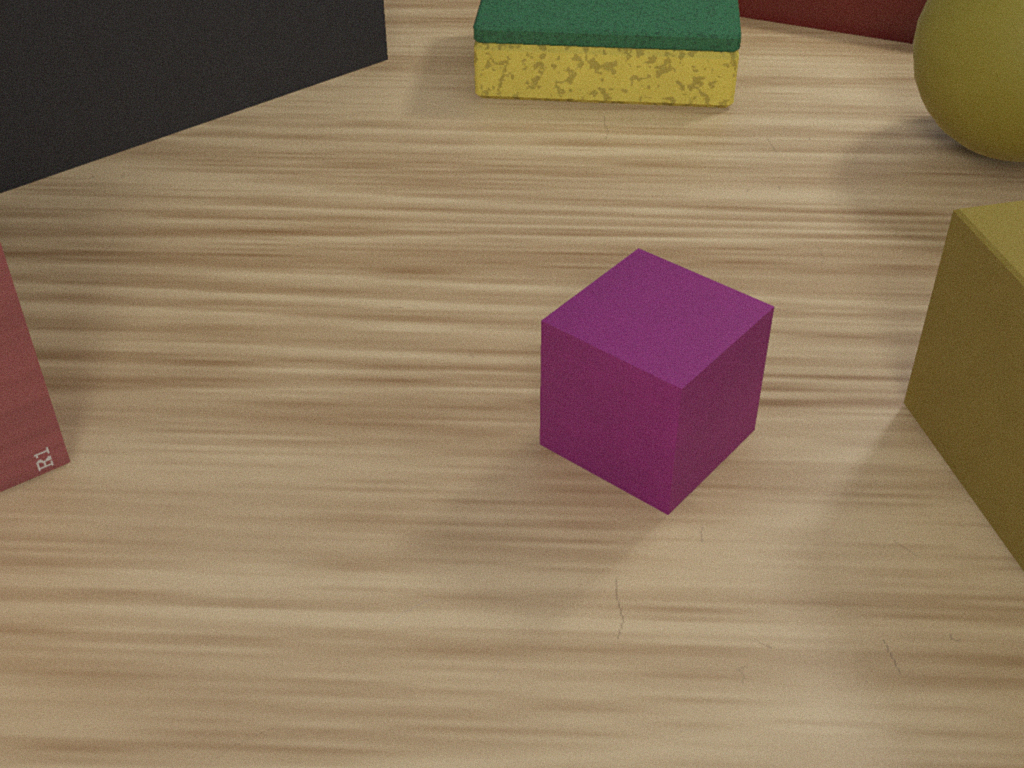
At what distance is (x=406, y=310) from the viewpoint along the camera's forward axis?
1.071ft

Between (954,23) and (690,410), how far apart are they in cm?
17.1

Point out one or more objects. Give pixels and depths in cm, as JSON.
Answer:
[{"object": "cube", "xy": [652, 377], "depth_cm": 25.0}]

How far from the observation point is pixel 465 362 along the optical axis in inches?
12.18

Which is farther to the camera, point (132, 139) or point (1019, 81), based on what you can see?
point (132, 139)

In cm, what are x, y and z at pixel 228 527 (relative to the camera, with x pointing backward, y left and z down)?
(-26.7, 6.1, 3.1)

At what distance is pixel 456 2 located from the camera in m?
0.48

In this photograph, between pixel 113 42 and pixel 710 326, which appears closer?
pixel 710 326

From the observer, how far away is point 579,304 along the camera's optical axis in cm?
26.8

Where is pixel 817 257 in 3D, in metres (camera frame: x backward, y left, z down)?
(-0.344, -0.085, -0.035)

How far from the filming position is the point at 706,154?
38.8 centimetres

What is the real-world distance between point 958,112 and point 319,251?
0.619 ft

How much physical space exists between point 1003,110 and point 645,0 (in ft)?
0.41

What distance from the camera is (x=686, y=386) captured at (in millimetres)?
247

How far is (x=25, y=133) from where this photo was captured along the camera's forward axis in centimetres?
36.8

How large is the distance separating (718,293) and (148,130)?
21.1 cm

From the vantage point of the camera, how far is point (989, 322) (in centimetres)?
25.4

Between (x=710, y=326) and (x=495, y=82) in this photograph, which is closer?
(x=710, y=326)
